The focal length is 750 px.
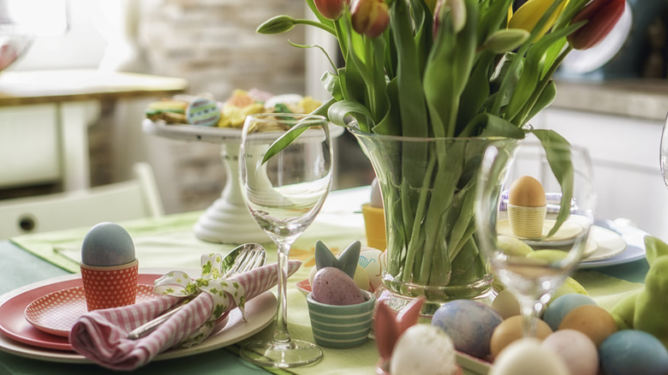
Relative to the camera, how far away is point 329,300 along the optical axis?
2.15 ft

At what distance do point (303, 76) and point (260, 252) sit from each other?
2417 mm

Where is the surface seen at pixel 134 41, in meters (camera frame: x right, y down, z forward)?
(-0.70, -0.51, 2.60)

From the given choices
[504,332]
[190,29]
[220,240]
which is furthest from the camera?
[190,29]

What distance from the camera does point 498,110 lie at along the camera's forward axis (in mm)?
667

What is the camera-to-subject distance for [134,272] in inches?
27.3

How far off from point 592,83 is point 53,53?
72.3 inches

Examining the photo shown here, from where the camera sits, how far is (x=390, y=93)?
68 cm

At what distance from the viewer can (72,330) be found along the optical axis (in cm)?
56

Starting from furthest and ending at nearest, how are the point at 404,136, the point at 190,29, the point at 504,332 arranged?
the point at 190,29 → the point at 404,136 → the point at 504,332

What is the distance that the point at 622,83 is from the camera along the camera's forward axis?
2232 mm

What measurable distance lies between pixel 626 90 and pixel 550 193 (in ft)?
5.12

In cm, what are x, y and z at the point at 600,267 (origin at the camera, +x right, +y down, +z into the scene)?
(33, 10, 91)

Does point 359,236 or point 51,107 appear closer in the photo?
point 359,236

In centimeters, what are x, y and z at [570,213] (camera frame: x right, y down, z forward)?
(18, 2, 57)

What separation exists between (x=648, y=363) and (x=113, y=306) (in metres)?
0.45

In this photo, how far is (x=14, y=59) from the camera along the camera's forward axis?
6.20 feet

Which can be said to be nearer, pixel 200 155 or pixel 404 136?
pixel 404 136

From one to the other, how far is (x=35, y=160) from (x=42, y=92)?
0.79 ft

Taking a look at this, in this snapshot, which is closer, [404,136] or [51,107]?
[404,136]

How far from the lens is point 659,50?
2.37 metres

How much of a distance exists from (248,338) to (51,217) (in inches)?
30.9

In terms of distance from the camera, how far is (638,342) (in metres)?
0.54
